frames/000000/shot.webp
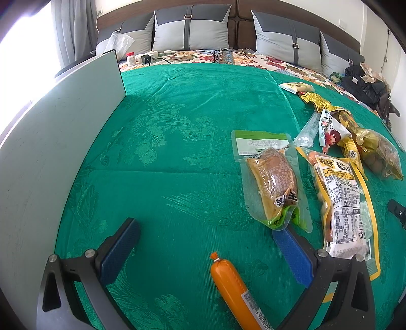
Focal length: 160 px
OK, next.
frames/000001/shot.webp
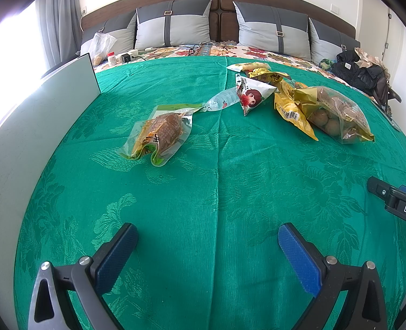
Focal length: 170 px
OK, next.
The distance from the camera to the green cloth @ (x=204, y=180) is 14 cm.
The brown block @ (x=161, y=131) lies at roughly 14 cm from the camera.
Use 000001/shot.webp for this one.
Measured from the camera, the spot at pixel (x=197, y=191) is 13 cm away.
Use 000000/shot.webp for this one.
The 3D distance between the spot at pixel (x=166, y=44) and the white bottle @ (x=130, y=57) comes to 34 cm.
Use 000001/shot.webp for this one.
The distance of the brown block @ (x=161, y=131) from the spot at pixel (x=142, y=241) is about 9 cm.
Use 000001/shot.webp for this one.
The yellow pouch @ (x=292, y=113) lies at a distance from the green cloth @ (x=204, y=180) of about 13 cm.
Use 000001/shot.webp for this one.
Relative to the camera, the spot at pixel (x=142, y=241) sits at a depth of 10 cm.
